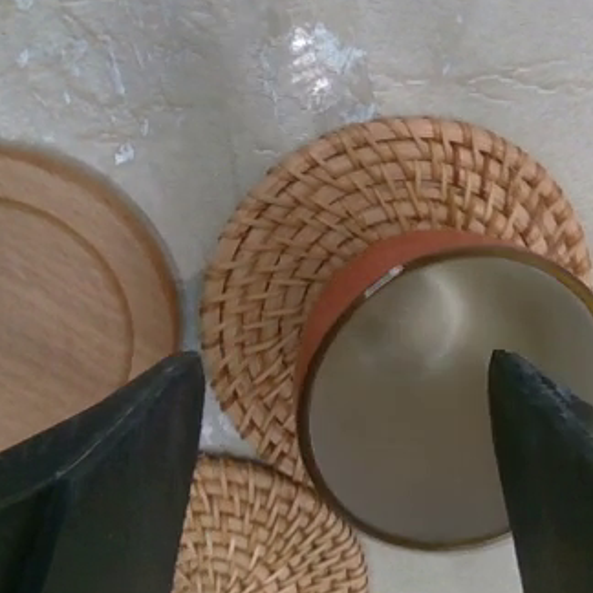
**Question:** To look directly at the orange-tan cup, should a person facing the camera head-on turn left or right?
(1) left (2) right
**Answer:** (1) left

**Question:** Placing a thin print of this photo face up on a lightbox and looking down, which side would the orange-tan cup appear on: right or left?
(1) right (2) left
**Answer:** (1) right

